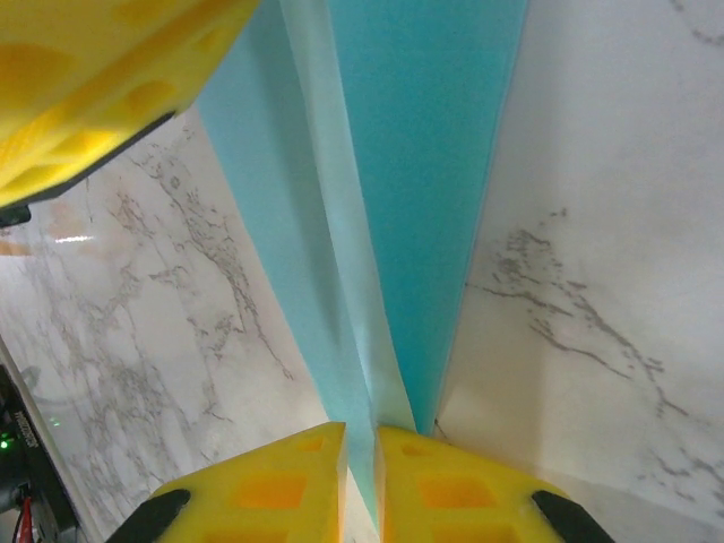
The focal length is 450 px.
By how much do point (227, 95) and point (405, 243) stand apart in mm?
61

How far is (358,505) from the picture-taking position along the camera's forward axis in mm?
104

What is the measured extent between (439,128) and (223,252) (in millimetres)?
77

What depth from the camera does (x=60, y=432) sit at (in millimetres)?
297

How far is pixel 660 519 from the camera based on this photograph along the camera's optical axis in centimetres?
6.1

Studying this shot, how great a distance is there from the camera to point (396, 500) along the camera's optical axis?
6.2 cm

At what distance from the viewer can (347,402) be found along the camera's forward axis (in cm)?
9.7

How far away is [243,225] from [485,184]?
0.225 ft

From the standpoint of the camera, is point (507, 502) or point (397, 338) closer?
point (507, 502)

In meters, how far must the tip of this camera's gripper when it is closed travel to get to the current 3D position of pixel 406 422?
0.014

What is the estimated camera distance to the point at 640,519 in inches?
2.48

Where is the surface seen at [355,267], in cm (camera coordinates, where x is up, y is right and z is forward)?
(0.2, -0.1, 8.7)

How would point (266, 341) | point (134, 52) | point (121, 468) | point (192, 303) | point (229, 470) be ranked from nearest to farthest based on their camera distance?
point (134, 52) → point (229, 470) → point (266, 341) → point (192, 303) → point (121, 468)

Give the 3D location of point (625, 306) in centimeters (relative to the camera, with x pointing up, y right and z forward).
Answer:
(-0.4, 3.6, 6.0)

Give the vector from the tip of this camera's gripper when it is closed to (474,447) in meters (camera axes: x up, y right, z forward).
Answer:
(0.005, 0.020, -0.013)

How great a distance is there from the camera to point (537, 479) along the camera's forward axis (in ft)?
0.238

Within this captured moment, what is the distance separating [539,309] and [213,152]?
94mm

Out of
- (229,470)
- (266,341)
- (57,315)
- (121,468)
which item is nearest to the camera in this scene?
(229,470)

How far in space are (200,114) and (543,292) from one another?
10.2cm

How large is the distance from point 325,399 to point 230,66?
3.17 inches

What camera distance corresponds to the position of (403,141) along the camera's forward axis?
7.5 centimetres

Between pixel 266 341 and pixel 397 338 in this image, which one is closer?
pixel 397 338

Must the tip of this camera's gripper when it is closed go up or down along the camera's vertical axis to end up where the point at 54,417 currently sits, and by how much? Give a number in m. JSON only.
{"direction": "down", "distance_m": 0.061}

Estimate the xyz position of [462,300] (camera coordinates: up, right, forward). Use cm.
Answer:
(-0.4, 1.7, 7.6)

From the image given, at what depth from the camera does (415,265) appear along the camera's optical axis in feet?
0.258

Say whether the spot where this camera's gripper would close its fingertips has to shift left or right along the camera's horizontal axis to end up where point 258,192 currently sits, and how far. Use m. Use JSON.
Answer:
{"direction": "left", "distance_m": 0.025}

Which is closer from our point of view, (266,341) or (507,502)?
(507,502)
